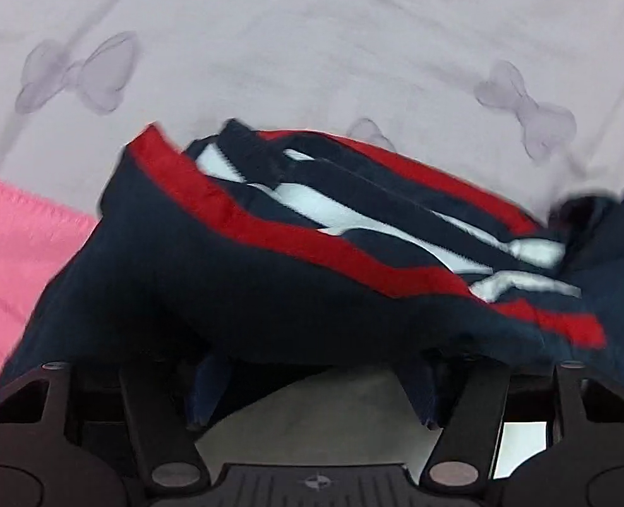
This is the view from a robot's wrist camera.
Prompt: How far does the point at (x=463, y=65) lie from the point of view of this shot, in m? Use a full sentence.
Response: The distance from the camera to the point at (x=463, y=65) is 0.194 m.

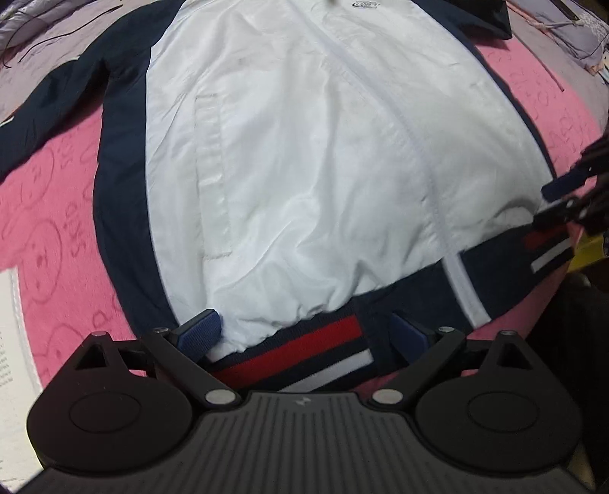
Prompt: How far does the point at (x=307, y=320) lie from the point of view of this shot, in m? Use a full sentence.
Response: The distance from the camera to the point at (x=307, y=320) is 0.145 m.

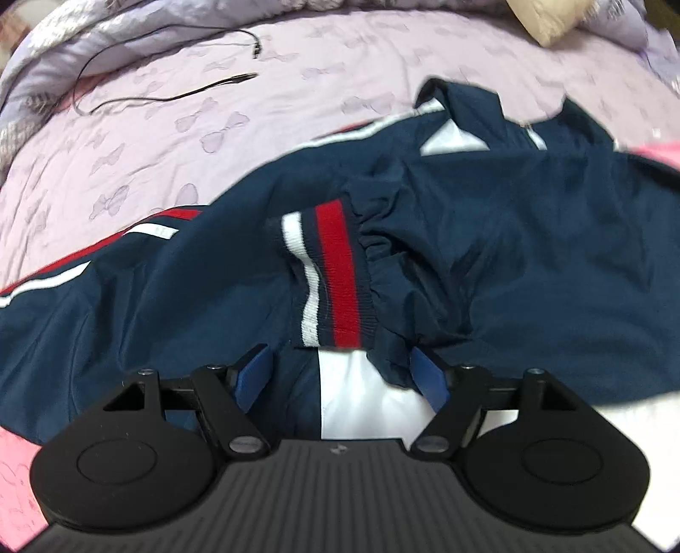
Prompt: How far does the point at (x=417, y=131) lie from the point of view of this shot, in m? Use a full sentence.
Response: The distance from the camera to the point at (x=417, y=131) is 0.184 m.

